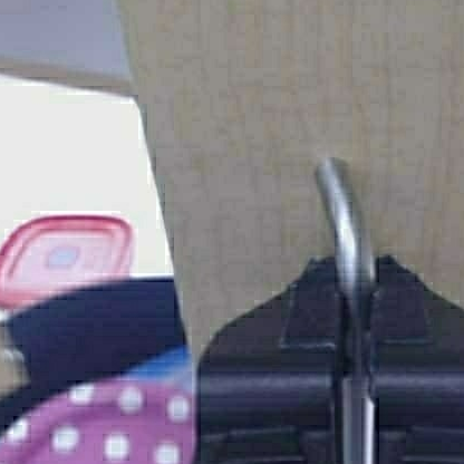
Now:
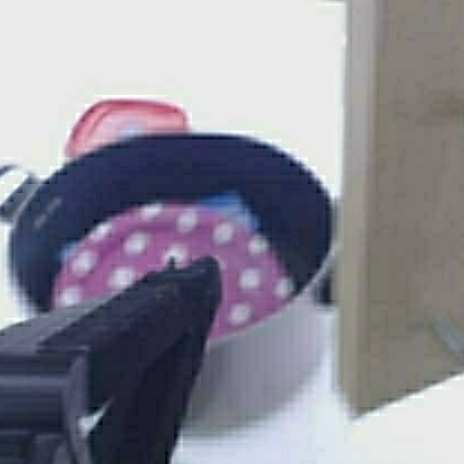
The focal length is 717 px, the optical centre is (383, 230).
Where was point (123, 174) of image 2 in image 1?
[43, 347]
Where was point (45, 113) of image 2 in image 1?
out of view
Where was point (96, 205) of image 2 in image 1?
[10, 391]
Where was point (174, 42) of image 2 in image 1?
[109, 146]
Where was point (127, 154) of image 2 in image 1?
[47, 321]
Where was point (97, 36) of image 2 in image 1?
[17, 141]
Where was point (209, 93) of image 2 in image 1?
[154, 201]
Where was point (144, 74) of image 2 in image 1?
[76, 183]
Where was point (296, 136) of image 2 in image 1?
hidden
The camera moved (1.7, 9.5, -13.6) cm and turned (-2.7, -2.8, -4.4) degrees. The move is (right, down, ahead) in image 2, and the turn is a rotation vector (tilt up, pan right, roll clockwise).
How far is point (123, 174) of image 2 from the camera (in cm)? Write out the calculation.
In image 1: (43, 347)
Lens distortion: small
Corrected for the turn = (43, 347) rotated by (2.7, 2.8, 4.4) degrees = (80, 286)
Parallax in y = 286 - 174 = 112 px
Pixels from centre = 286 - 230 = 56 px
Depth = (focal length * move down - pixels from centre * move ahead) / parallax = (717 * 9.5 - 56 * (-13.6)) / 112 = (6811.5 - (-761.6)) / 112 = 7573.1 / 112 = 67.6 cm
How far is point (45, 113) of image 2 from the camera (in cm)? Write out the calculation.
In image 1: out of view, so can't triangulate
Depth ~ 90.0 cm
